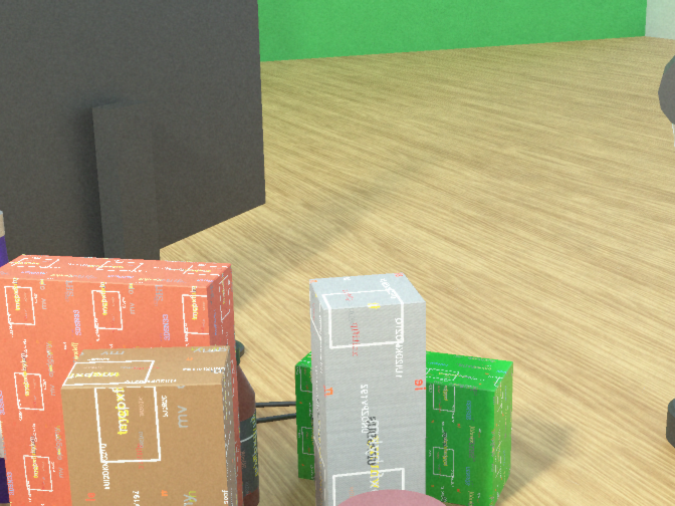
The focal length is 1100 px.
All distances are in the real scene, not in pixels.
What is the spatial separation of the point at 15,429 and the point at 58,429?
34 mm

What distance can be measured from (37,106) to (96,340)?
29.7 centimetres

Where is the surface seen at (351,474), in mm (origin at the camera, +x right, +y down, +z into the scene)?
(9, 154, 761)

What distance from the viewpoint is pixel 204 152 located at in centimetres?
121.0

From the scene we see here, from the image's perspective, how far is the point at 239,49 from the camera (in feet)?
4.105

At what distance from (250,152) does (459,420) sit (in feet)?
1.824

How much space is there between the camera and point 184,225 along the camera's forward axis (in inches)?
46.86

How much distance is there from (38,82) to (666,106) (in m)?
0.533

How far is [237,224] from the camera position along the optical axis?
5.617 feet

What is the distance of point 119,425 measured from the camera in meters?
0.682

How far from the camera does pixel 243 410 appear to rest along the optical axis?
834 millimetres

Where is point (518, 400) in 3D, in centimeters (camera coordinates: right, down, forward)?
(17.4, 14.2, 105.0)

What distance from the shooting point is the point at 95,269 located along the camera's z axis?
77.5cm

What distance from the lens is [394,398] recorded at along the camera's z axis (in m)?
0.751

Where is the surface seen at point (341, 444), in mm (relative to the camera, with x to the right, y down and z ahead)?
(2, 132, 754)

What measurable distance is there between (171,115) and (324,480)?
508mm

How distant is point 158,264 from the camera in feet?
2.571
